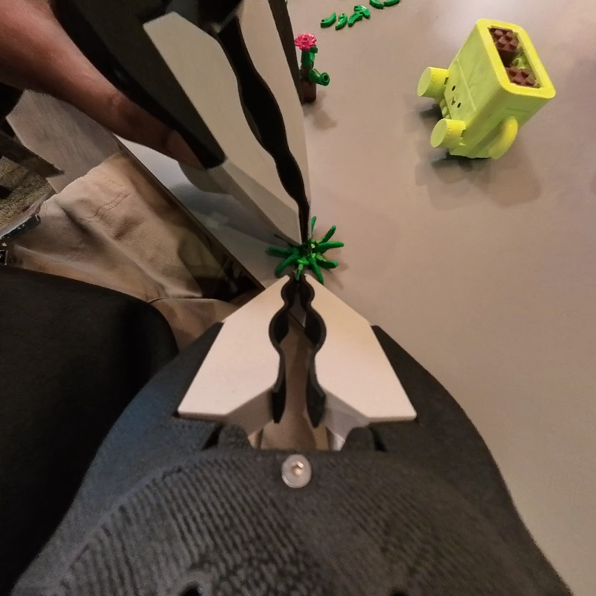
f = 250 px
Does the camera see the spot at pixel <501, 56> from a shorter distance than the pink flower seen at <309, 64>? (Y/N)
Y
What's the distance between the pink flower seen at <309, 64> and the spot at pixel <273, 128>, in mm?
112 millimetres
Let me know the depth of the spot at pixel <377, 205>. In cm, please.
17.2 centimetres
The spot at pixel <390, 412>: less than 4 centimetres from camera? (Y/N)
N
